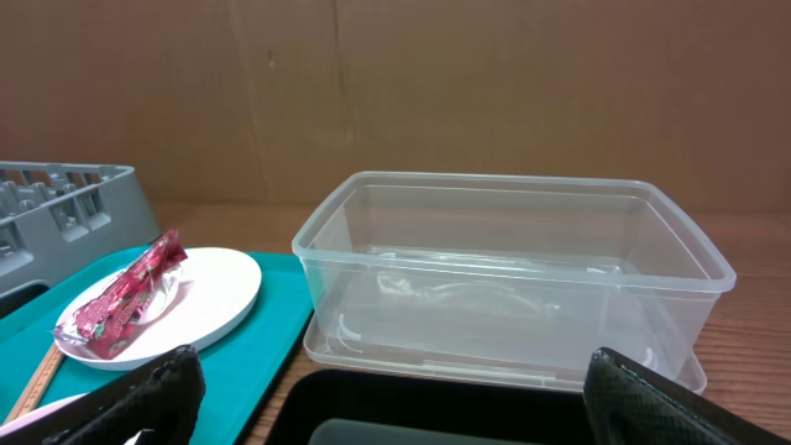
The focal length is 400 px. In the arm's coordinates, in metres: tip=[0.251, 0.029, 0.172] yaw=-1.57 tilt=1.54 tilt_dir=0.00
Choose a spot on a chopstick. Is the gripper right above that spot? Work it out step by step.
Chopstick: at (33, 389)
Going straight down, the gripper lands: below the picture
Error right in the picture ≈ -0.298 m
Error up in the picture ≈ 0.155 m
Picture right, in the arm's axes = (cos(yaw), sin(yaw)) = (cos(-1.57), sin(-1.57)) = (0.001, -1.000)
Picture up, in the arm's axes = (-sin(yaw), cos(yaw)) = (1.000, 0.001)
Move = error right · picture right + error up · picture up = -0.298 · (0.001, -1.000) + 0.155 · (1.000, 0.001) = (0.155, 0.298) m
New position = tip + move = (0.251, 0.029) + (0.155, 0.298) = (0.406, 0.327) m
Distance to move = √(0.155² + 0.298²) = 0.336 m
Lined up (within 0.02 m)? 0.336 ≥ 0.02, so no
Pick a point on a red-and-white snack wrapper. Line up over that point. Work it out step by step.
Red-and-white snack wrapper: at (103, 326)
Going straight down, the gripper lands: below the picture
Error right in the picture ≈ -0.256 m
Error up in the picture ≈ 0.193 m
Picture right, in the arm's axes = (cos(yaw), sin(yaw)) = (cos(-1.57), sin(-1.57)) = (0.001, -1.000)
Picture up, in the arm's axes = (-sin(yaw), cos(yaw)) = (1.000, 0.001)
Move = error right · picture right + error up · picture up = -0.256 · (0.001, -1.000) + 0.193 · (1.000, 0.001) = (0.193, 0.256) m
New position = tip + move = (0.251, 0.029) + (0.193, 0.256) = (0.444, 0.285) m
Distance to move = √(0.193² + 0.256²) = 0.321 m
Lined up to begin with (within 0.02 m)? 0.321 ≥ 0.02, so no
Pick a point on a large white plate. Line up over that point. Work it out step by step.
Large white plate: at (220, 277)
Going straight down, the gripper lands: below the picture
Error right in the picture ≈ -0.208 m
Error up in the picture ≈ 0.311 m
Picture right, in the arm's axes = (cos(yaw), sin(yaw)) = (cos(-1.57), sin(-1.57)) = (0.001, -1.000)
Picture up, in the arm's axes = (-sin(yaw), cos(yaw)) = (1.000, 0.001)
Move = error right · picture right + error up · picture up = -0.208 · (0.001, -1.000) + 0.311 · (1.000, 0.001) = (0.311, 0.208) m
New position = tip + move = (0.251, 0.029) + (0.311, 0.208) = (0.562, 0.237) m
Distance to move = √(0.311² + 0.208²) = 0.374 m
Lined up to begin with (within 0.02 m)? 0.374 ≥ 0.02, so no
